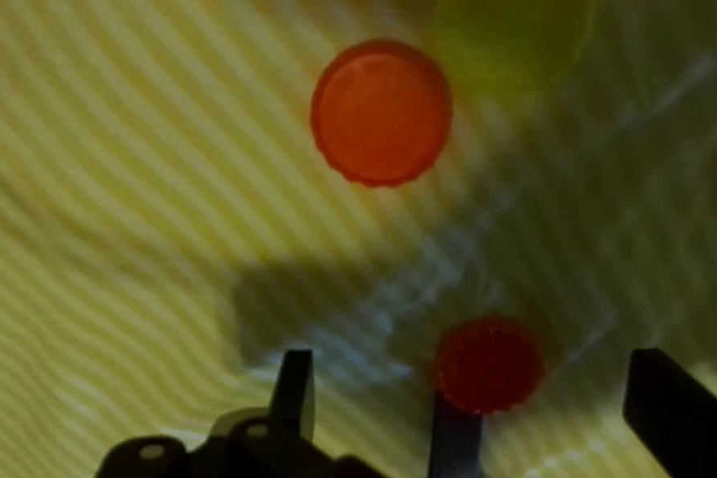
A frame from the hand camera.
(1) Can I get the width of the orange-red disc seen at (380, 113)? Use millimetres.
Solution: About 32 millimetres, judging by the image.
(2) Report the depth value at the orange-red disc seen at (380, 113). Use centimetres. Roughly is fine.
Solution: It's roughly 13 centimetres from the lens.
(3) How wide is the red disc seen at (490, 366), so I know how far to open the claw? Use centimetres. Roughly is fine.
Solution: Around 3 centimetres across.
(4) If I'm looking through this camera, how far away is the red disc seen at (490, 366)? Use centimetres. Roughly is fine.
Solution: Roughly 17 centimetres.
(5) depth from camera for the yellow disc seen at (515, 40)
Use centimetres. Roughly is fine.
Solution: About 12 centimetres from the camera.
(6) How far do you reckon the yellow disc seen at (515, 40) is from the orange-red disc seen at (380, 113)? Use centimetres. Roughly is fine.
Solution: Around 3 centimetres.
